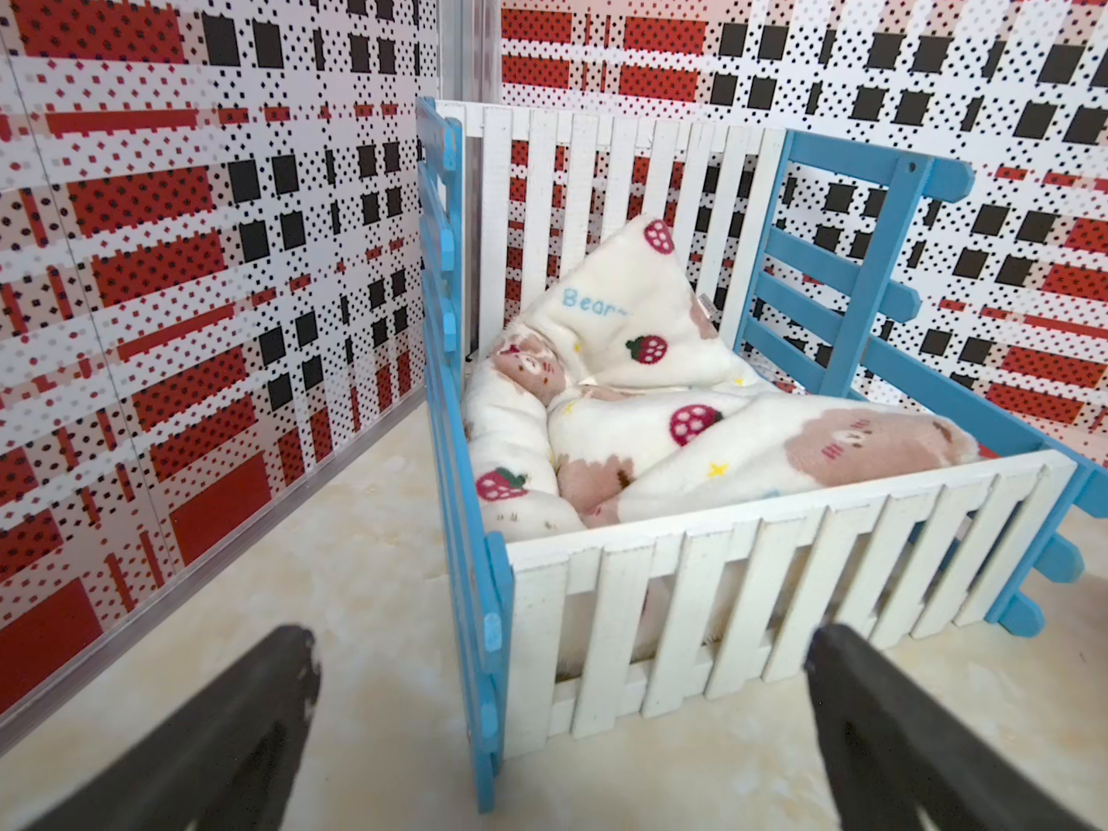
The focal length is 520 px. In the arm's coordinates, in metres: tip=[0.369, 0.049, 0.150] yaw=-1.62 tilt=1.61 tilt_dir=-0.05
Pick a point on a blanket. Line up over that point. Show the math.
Blanket: pixel (649, 400)
Where the gripper would land: below the image
Error right in the image ~ 0.064 m
Error up in the image ~ 0.219 m
Image right, in the arm's axes = (cos(yaw), sin(yaw)) = (cos(-1.62), sin(-1.62)) = (-0.049, -0.999)
Image up, in the arm's axes = (-sin(yaw), cos(yaw)) = (0.999, -0.049)
Move = error right * image right + error up * image up = 0.064 * (-0.049, -0.999) + 0.219 * (0.999, -0.049) = (0.216, -0.075) m
Target = tip + move = (0.369, 0.049) + (0.216, -0.075) = (0.585, -0.026) m
Distance to move = sqrt(0.216**2 + (-0.075)**2) = 0.229 m
Lined up before moving (within 0.02 m)? 0.229 >= 0.02, so no
